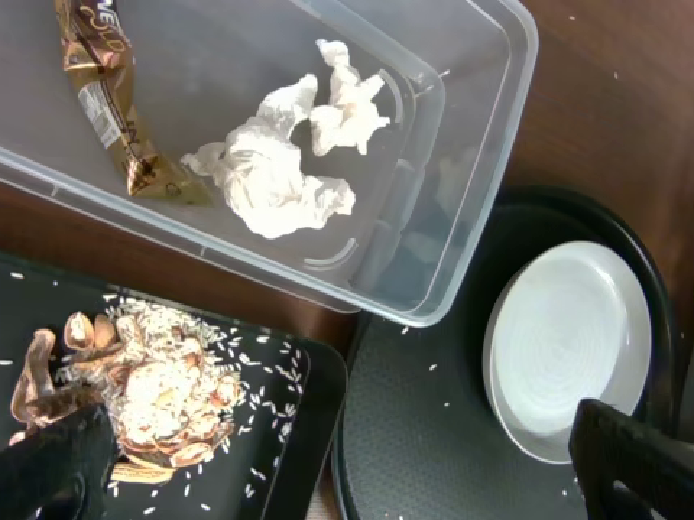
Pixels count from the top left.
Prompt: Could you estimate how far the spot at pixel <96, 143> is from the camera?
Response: 26.3 cm

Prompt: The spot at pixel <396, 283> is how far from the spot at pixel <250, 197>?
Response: 9.7 cm

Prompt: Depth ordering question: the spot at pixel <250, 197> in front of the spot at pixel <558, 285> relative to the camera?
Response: Yes

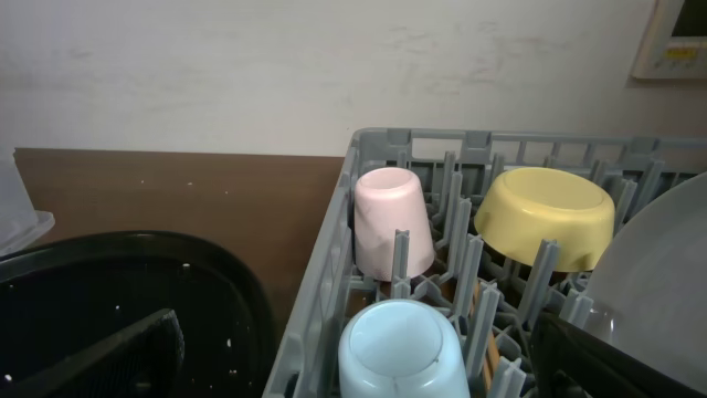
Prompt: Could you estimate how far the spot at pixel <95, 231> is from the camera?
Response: 44.6 cm

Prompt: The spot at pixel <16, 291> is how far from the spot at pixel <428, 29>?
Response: 58.6 cm

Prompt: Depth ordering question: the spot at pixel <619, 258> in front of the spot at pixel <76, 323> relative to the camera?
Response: Yes

